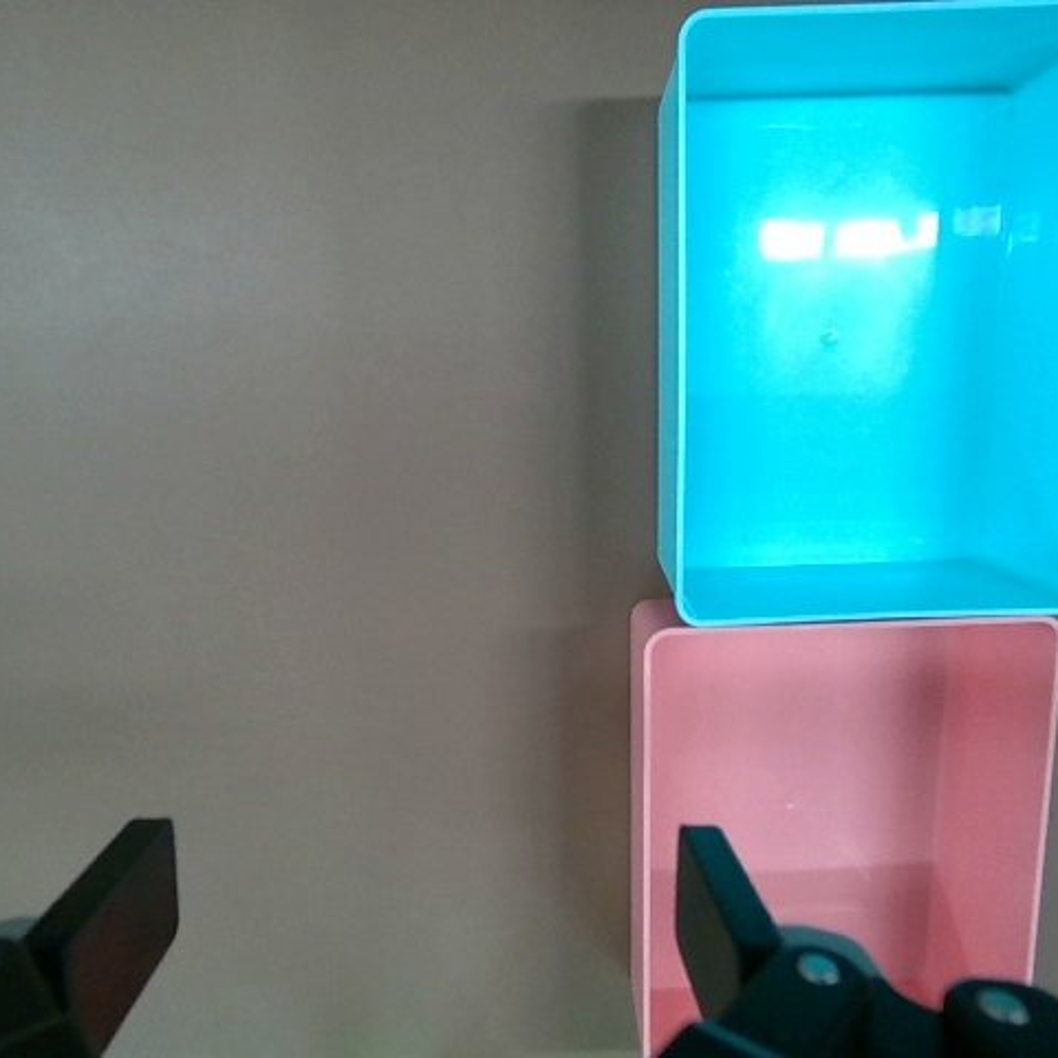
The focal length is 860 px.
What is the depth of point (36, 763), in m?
0.59
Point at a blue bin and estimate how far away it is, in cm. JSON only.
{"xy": [904, 181], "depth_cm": 52.9}
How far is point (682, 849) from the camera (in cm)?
14.0
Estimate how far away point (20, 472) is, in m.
0.56
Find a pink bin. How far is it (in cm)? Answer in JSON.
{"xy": [869, 761], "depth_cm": 59.3}
